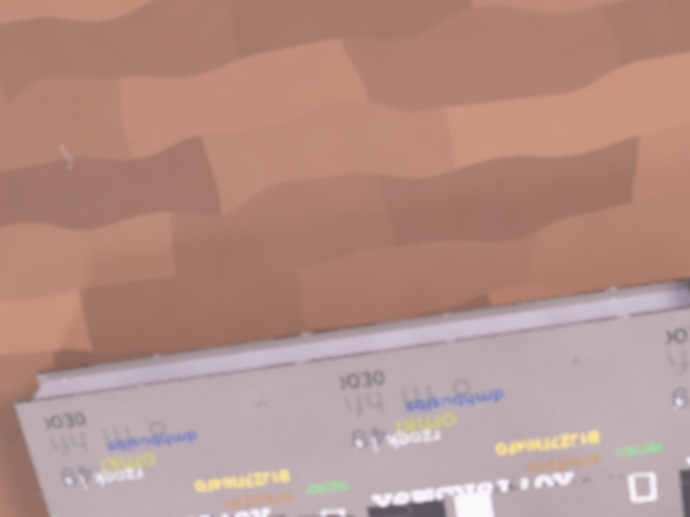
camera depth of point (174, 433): 218 millimetres
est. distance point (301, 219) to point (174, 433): 53 millimetres
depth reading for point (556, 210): 213 millimetres
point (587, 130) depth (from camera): 207 millimetres
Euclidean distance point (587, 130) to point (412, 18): 41 millimetres
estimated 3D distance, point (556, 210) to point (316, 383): 61 millimetres
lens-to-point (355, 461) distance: 218 millimetres
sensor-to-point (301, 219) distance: 216 millimetres
